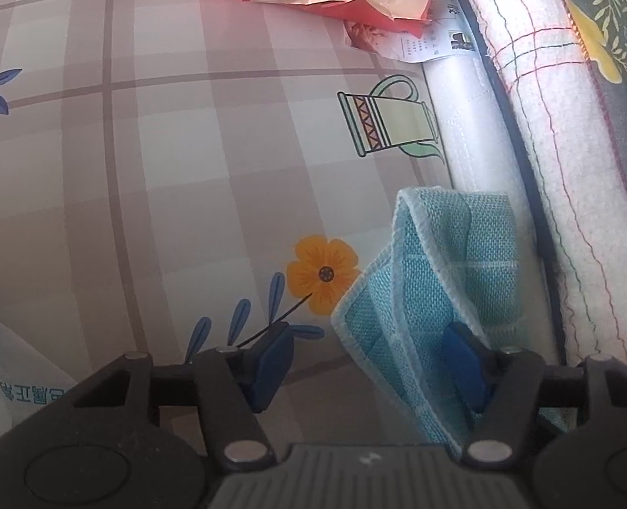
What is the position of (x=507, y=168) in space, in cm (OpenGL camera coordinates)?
(10.5, 4.7, -20.6)

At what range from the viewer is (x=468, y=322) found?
0.413ft

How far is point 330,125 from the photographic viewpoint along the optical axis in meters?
0.195

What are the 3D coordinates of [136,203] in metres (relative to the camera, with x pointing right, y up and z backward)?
(-0.071, 0.019, -0.154)

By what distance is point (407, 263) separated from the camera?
0.135 meters

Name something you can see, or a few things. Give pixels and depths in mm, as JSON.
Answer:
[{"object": "light blue woven cloth", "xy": [437, 255], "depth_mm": 131}, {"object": "checked table cover", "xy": [143, 133], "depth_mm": 161}, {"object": "white fleece blanket", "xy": [559, 133], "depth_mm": 178}]

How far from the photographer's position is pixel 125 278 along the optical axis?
0.146 m

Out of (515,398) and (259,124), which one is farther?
(259,124)

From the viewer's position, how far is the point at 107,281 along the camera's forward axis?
0.469 ft

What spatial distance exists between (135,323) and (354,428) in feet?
0.317

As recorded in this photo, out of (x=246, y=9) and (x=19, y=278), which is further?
(x=246, y=9)

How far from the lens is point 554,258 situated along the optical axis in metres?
0.198

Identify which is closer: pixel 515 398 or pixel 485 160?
pixel 515 398

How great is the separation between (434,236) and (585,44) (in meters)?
0.157

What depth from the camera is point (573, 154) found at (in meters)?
0.176

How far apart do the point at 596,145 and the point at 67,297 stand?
0.820 ft

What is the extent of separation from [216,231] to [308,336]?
0.056 meters

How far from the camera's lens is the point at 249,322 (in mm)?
159
